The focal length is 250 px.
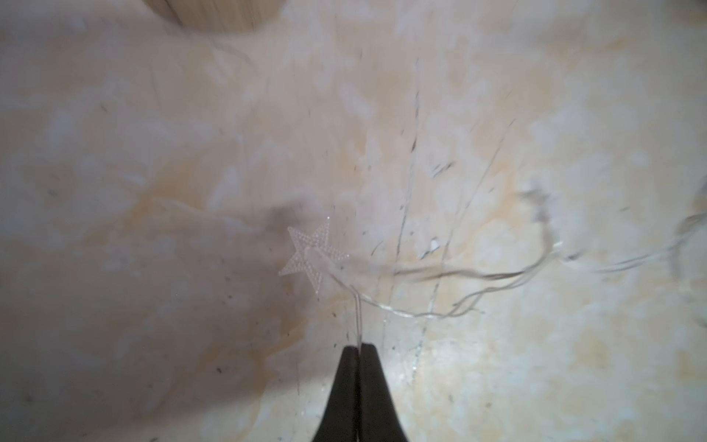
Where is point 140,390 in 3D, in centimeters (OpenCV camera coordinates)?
(-10.3, 7.7, 11.8)

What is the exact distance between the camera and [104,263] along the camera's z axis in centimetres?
12.1

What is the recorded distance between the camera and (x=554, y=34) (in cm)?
18.3

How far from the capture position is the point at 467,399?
0.471 ft

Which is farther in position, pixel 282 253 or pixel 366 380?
pixel 282 253

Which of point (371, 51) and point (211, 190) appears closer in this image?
point (211, 190)

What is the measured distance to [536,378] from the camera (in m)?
0.15

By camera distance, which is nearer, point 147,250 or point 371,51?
point 147,250

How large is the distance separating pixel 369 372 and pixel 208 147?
0.429 ft

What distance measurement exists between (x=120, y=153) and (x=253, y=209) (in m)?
0.07

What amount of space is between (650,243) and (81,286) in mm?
348

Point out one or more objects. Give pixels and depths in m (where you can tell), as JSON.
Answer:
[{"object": "floor", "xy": [153, 192], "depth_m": 0.128}, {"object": "string", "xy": [518, 281]}, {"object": "star", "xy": [312, 255], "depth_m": 0.138}]

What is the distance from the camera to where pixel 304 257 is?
0.450 ft

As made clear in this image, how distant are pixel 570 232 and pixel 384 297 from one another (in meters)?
0.14

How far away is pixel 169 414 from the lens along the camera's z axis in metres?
0.12

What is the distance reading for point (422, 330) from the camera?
14.4 centimetres

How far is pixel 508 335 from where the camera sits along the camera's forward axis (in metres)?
0.15

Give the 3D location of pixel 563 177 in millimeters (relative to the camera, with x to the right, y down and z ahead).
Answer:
(142, -27, 172)
